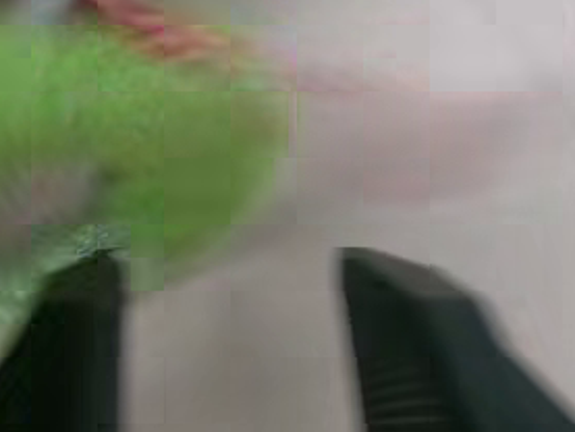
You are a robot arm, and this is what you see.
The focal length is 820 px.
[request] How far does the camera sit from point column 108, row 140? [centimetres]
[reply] 9.4 cm
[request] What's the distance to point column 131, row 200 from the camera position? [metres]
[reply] 0.103 m
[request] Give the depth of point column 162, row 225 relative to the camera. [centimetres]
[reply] 10.8 cm
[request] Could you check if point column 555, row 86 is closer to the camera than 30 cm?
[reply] yes
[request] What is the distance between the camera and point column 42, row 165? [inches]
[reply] 3.6 in
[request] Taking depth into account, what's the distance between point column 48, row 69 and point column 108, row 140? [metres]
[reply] 0.012 m
